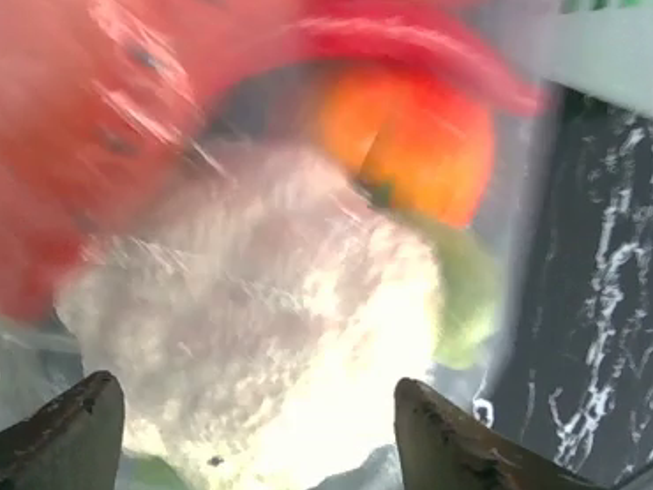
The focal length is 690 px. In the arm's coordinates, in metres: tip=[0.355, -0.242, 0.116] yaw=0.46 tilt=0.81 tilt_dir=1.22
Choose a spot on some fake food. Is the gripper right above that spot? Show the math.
Fake food: at (251, 311)
Going straight down, the gripper lands at: (202, 350)
Gap right in the picture: about 0.011 m
Gap up in the picture: about 0.009 m
Picture right, in the arm's axes = (cos(yaw), sin(yaw)) = (cos(0.46), sin(0.46)) = (0.896, 0.444)
Picture up, in the arm's axes = (-sin(yaw), cos(yaw)) = (-0.444, 0.896)
Move = gap right * picture right + gap up * picture up = 0.011 * (0.896, 0.444) + 0.009 * (-0.444, 0.896) = (0.006, 0.013) m
Target = tip + move = (0.355, -0.242) + (0.006, 0.013) = (0.361, -0.229) m
Distance to move = sqrt(0.006^2 + 0.013^2) = 0.014 m
Lined up (within 0.02 m)? 0.014 < 0.02, so yes
